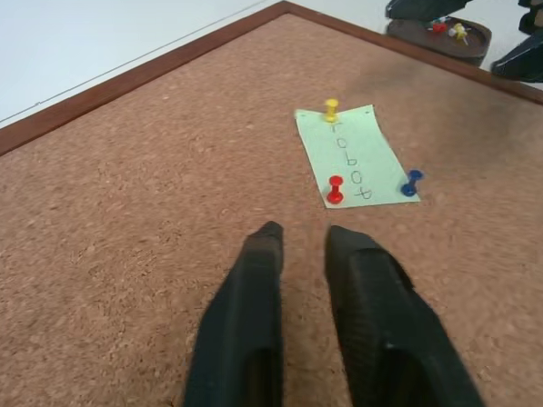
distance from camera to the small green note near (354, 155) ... 7.8in
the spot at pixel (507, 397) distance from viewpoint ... 4.7in
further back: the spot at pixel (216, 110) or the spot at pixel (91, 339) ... the spot at pixel (216, 110)
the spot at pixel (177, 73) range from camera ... 9.5in
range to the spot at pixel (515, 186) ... 7.6in
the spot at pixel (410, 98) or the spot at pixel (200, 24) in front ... the spot at pixel (410, 98)
